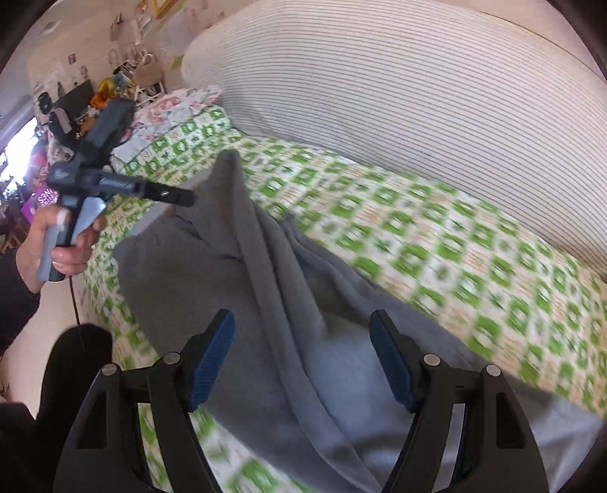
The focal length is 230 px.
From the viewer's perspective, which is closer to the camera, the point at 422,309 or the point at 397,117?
the point at 422,309

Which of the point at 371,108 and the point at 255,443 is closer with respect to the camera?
the point at 255,443

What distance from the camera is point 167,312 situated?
8.69 inches

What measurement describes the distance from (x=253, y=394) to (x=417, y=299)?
17.5 cm

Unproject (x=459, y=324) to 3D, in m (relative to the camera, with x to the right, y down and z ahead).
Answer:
(0.151, 0.070, 0.183)

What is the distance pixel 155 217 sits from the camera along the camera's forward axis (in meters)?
0.369

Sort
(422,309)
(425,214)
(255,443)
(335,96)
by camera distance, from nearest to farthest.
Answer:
(255,443) → (422,309) → (425,214) → (335,96)

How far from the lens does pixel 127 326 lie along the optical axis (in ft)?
0.763

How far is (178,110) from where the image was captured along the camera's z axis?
461 millimetres

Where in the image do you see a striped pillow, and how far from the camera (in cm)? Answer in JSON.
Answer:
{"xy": [417, 95], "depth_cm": 30.3}

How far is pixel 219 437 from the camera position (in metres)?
0.136

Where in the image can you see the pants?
(288,303)

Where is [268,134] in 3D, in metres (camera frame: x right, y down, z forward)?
(-0.096, -0.320, 0.575)

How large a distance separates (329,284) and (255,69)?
57.7 centimetres

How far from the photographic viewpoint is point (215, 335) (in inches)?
3.39

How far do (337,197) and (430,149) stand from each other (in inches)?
8.38

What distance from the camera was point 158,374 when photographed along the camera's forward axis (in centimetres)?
6.0

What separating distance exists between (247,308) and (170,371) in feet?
0.491

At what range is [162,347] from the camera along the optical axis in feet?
0.638
